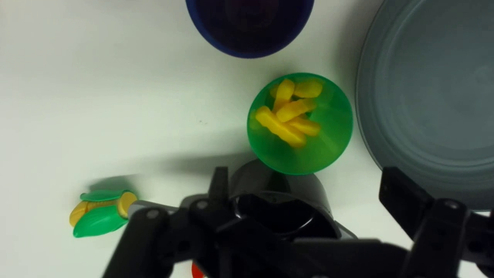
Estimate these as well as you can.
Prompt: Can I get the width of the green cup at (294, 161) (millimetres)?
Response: About 79 mm, judging by the image.

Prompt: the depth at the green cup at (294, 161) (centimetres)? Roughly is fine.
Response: That's 23 cm.

